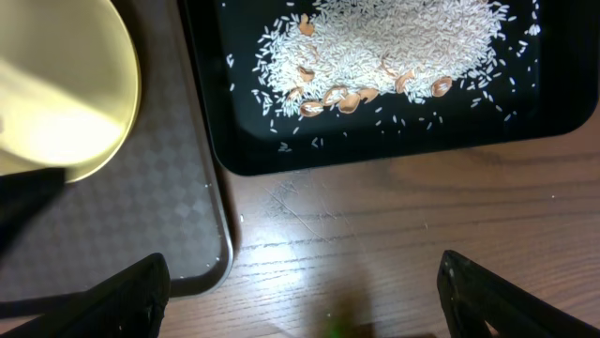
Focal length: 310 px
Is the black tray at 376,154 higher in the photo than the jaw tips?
yes

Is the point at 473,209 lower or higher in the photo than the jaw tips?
higher

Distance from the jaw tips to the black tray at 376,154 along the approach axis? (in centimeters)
16.2

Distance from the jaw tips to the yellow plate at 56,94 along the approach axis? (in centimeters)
19.6

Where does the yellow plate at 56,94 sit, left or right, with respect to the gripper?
left

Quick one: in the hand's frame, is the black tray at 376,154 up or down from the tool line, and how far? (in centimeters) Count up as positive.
-2.4

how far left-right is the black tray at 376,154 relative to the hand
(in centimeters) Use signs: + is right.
+6.4

